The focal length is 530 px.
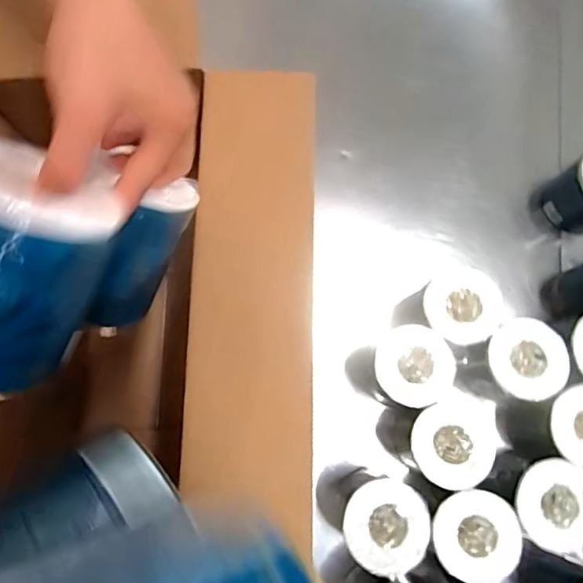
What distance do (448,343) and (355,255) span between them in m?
0.213

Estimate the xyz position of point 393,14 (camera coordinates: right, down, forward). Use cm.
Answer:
(21.3, -58.2, 108.1)

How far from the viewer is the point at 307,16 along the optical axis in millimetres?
1128

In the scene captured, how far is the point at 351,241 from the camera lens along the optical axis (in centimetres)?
79.2

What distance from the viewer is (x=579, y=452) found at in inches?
24.10

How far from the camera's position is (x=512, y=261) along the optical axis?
760mm

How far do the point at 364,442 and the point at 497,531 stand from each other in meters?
0.213

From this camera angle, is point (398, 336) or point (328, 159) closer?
point (398, 336)

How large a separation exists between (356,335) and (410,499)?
0.246 metres

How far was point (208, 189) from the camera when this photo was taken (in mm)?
438

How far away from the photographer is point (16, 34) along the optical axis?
0.436 m

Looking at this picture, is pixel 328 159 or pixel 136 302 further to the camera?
pixel 328 159

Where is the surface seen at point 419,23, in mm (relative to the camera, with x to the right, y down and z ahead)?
(262, -551, 1061)

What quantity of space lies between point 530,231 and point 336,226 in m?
0.288

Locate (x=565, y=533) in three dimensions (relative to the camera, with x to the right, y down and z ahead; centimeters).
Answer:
(29.6, 25.9, 59.6)

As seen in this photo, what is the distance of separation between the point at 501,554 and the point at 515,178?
0.496 m

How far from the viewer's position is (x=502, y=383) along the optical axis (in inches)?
24.72

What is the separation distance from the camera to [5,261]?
24.8 centimetres

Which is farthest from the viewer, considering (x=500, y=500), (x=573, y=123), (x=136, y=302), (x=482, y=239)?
(x=573, y=123)

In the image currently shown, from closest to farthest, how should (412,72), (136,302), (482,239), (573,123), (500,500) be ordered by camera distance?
1. (136,302)
2. (500,500)
3. (482,239)
4. (412,72)
5. (573,123)

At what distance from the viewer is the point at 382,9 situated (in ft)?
3.502

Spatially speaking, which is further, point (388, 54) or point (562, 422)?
point (388, 54)

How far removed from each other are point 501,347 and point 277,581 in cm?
51.9
